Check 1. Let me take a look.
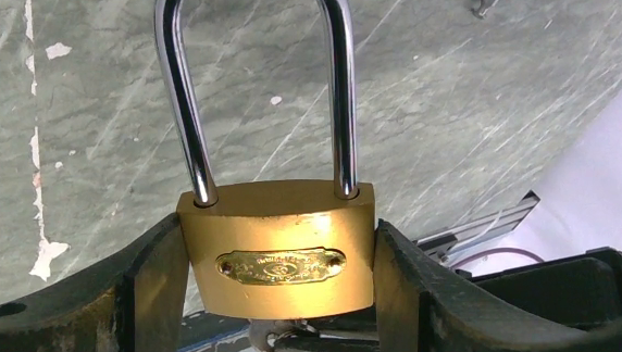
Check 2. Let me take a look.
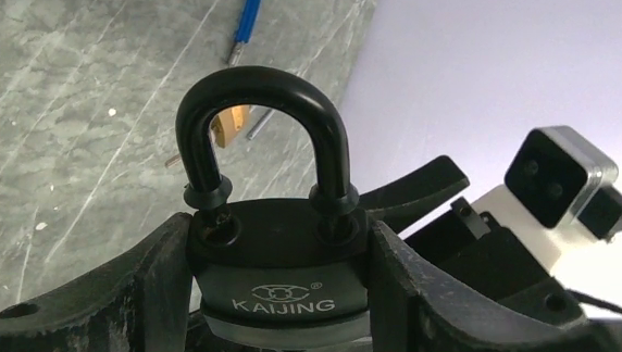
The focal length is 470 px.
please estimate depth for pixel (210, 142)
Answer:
116 millimeters
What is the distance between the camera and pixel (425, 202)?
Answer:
247 millimeters
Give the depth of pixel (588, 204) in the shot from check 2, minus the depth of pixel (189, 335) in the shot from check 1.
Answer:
-189 millimeters
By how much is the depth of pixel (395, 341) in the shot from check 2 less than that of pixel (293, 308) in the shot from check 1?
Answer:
37 millimeters
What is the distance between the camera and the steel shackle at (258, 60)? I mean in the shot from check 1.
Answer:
230 millimeters
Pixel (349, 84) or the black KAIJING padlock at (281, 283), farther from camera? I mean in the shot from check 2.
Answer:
Pixel (349, 84)
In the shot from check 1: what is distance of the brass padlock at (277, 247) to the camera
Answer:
129 millimeters
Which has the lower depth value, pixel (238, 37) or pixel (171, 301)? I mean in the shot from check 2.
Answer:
Pixel (171, 301)
